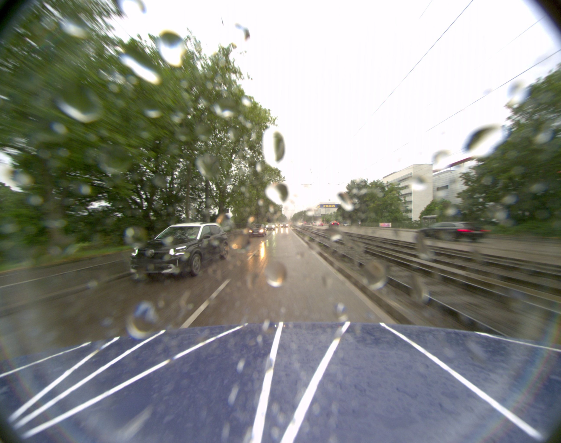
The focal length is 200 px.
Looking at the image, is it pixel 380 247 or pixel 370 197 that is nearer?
pixel 380 247

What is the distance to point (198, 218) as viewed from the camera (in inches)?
1101

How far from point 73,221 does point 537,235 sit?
1583 inches

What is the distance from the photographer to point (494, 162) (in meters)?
17.8

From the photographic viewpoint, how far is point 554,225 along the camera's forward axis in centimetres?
1613

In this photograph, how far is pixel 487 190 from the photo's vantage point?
894 inches

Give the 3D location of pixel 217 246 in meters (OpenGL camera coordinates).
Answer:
(-2.56, -0.92, -7.92)

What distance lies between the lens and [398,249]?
40.6ft

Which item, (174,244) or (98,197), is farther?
(98,197)

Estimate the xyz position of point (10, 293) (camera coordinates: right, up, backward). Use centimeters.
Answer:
(-639, -164, -464)

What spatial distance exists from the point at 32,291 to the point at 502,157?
1194 inches

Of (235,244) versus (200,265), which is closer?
(200,265)

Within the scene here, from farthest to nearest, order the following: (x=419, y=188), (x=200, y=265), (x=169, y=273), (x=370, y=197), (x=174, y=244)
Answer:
(x=419, y=188) > (x=370, y=197) > (x=200, y=265) > (x=174, y=244) > (x=169, y=273)

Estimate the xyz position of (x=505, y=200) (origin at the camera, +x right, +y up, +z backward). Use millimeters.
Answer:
(21893, 2299, -19266)

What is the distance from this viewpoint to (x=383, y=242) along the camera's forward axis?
15.5 meters

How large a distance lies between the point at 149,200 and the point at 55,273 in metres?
18.7

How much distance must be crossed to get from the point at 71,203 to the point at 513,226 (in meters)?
46.9

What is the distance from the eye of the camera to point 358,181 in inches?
2528

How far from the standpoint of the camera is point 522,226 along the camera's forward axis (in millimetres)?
19959

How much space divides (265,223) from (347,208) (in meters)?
30.7

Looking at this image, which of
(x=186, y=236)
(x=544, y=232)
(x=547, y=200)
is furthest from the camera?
(x=547, y=200)

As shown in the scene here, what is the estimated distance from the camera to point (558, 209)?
16.1 metres

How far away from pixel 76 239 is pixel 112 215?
349cm
